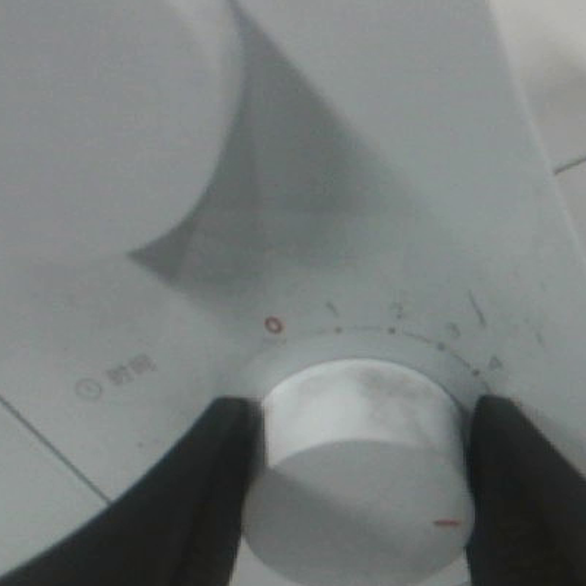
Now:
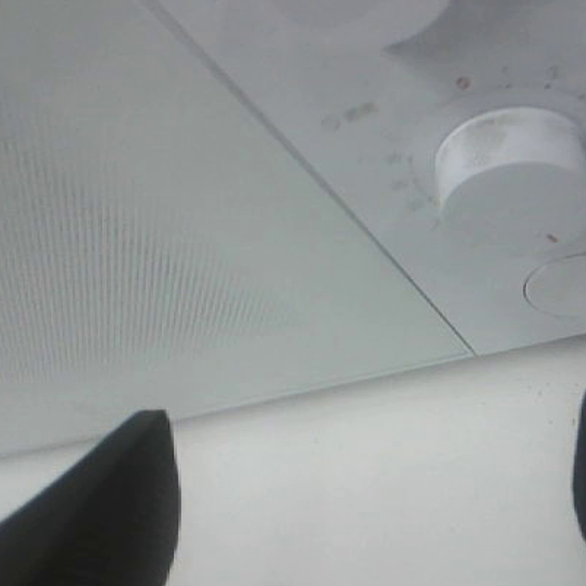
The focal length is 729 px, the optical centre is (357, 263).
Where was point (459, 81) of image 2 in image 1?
[268, 322]
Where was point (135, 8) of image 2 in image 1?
out of view
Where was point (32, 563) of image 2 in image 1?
on the gripper
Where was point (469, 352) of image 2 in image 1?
out of view
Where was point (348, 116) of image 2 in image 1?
[114, 375]
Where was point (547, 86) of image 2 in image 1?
[392, 331]
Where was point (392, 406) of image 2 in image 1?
out of view
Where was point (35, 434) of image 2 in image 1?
out of view
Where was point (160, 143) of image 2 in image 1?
out of view
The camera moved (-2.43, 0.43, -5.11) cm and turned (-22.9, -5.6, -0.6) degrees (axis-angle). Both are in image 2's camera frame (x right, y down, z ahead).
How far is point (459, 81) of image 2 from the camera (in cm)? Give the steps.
Match in image 1: (268, 322)
Lens distortion: small
Without the rotation = (268, 322) rotated by (22.9, 5.6, 0.6) degrees = (339, 22)
Shift in x = 339 - 459 = -120 px
Pixels from centre = 339 - 357 = -18 px
Depth = (focal length · move right - pixels from centre · move ahead) / shift = (729 · (-2.43) - (-18) · (-5.11)) / (-120) = (-1771.47 - 91.98) / (-120) = -1863.45 / (-120) = 15.5 cm
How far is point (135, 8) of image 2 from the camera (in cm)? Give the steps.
Match in image 1: out of view, so can't triangulate
Estimated depth ≈ 14.5 cm
